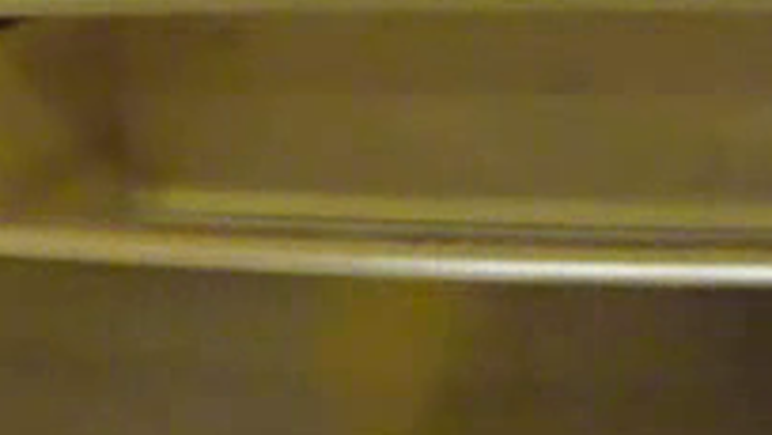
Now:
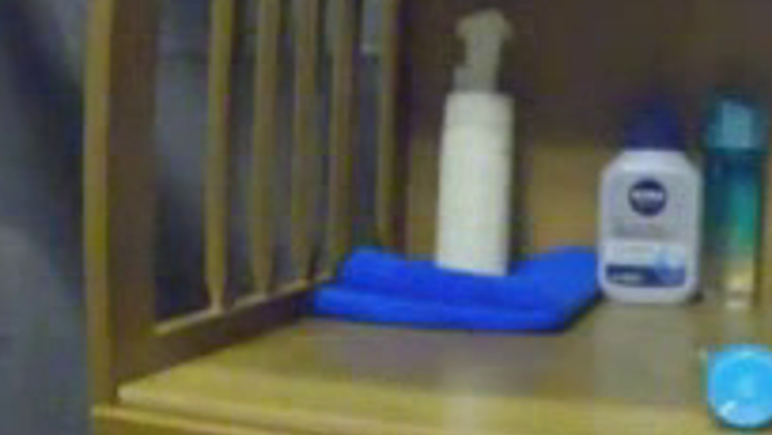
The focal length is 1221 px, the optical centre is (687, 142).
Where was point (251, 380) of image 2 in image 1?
out of view
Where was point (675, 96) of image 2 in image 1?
out of view
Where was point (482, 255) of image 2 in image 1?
out of view
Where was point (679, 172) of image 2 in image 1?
out of view
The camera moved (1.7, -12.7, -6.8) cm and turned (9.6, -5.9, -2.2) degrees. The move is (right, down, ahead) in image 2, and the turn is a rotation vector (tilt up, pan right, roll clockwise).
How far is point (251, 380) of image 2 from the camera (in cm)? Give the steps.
In image 1: out of view, so can't triangulate
Depth by eye ≈ 51.1 cm
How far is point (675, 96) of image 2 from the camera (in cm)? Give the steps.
In image 1: out of view, so can't triangulate
Depth by eye ≈ 78.3 cm
